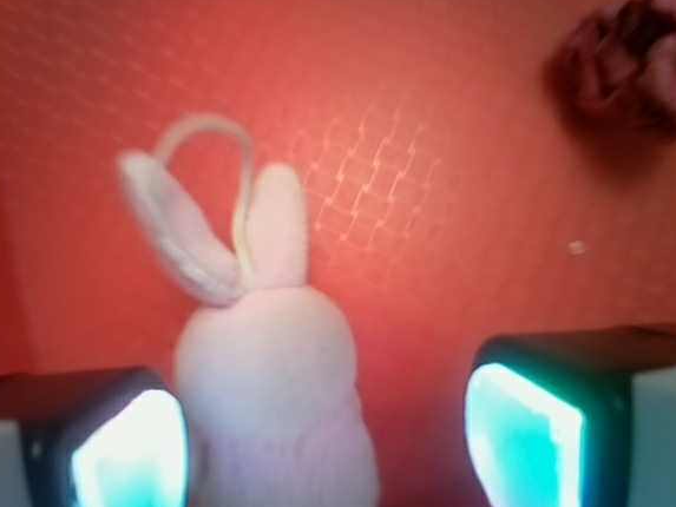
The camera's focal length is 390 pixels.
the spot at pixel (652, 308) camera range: 5 in
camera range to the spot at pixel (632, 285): 5 in
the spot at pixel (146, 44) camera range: 5 in
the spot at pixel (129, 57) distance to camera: 5 in
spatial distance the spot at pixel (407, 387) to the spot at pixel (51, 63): 6 in
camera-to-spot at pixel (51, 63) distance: 5 in
